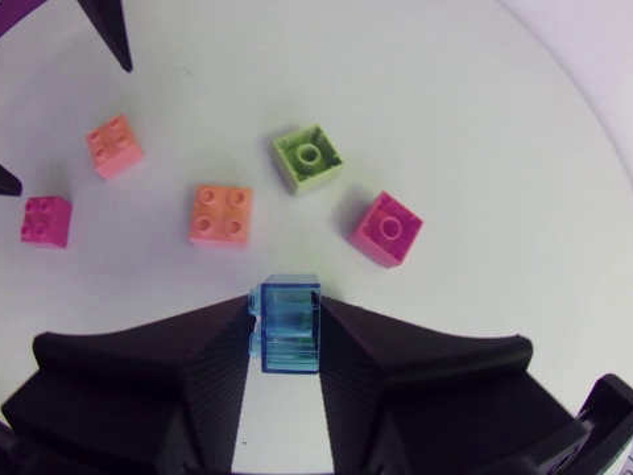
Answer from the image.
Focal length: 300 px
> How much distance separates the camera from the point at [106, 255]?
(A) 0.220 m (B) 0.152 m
B
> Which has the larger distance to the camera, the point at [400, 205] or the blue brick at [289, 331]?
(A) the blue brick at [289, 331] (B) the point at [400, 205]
B
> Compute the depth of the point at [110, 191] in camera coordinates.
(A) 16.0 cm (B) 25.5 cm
A
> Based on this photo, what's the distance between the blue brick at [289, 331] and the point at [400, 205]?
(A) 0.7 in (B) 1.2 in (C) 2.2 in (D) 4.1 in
D
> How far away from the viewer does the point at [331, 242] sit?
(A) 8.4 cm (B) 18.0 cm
B
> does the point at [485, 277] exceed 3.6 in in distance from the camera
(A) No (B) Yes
B
